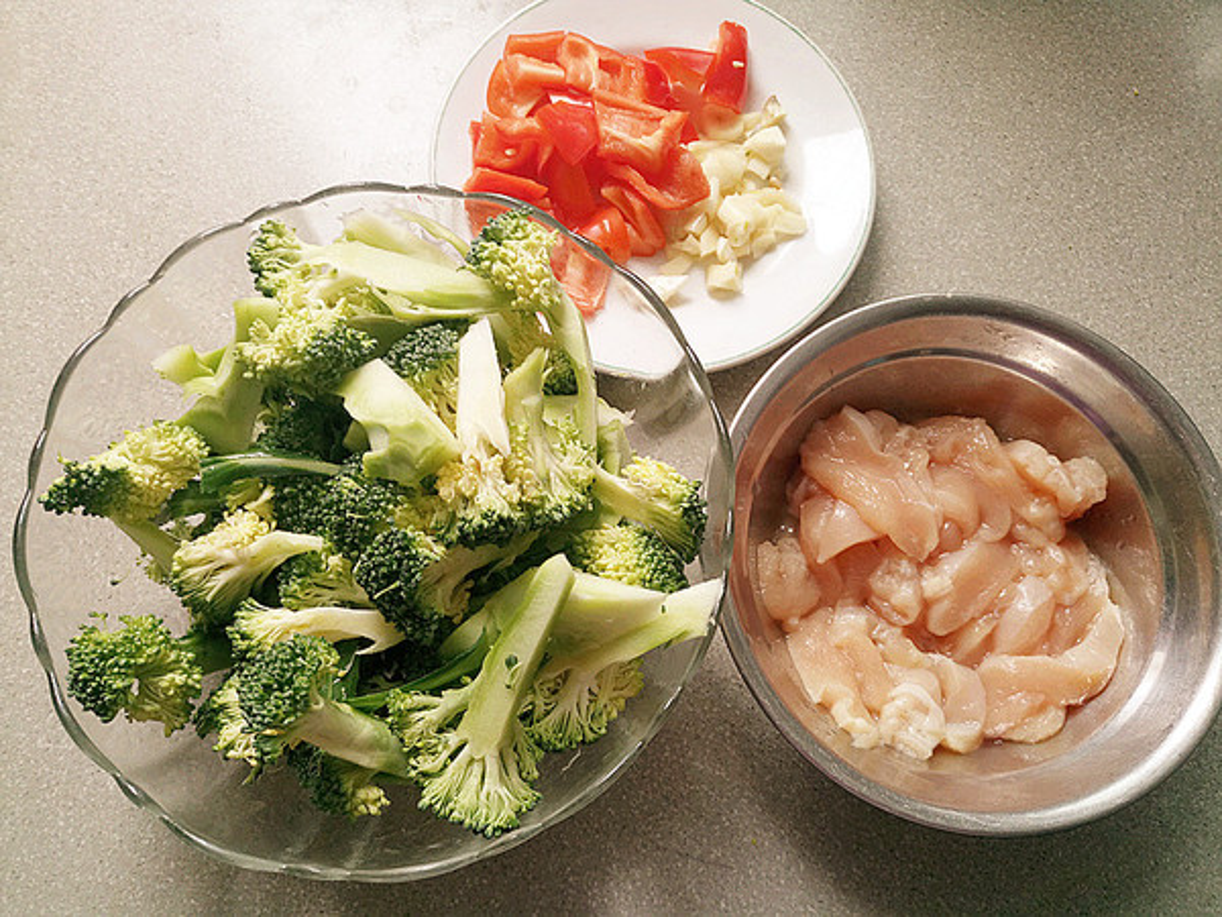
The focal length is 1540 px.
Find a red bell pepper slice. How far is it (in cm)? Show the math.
Location: (667, 180)
Edges: (607, 172), (707, 184)
Span in pixels = sqrt((707 - 607)**2 + (184 - 172)**2) = 101 px
True span ~ 4.2 cm
Depth = focal length * true span / span in pixels = 1540 * 4.2 / 101 = 64.0 cm
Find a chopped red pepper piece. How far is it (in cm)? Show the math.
Location: (728, 68)
Edges: (721, 104), (734, 23)
Span in pixels = sqrt((734 - 721)**2 + (104 - 23)**2) = 82 px
True span ~ 3.5 cm
Depth = focal length * true span / span in pixels = 1540 * 3.5 / 82 = 65.7 cm
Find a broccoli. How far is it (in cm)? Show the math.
Location: (485, 718)
Edges: (445, 818), (559, 555)
Span in pixels = sqrt((559 - 445)**2 + (818 - 555)**2) = 287 px
True span ~ 9.3 cm
Depth = focal length * true span / span in pixels = 1540 * 9.3 / 287 = 49.9 cm
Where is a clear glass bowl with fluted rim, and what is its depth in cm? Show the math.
Location: (119, 581)
Edges: (33, 642), (724, 428)
Span in pixels = sqrt((724 - 33)**2 + (642 - 428)**2) = 723 px
True span ~ 25.3 cm
Depth = focal length * true span / span in pixels = 1540 * 25.3 / 723 = 53.9 cm
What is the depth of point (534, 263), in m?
0.52
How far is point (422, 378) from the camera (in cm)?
51.0
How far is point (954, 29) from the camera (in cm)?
70.2
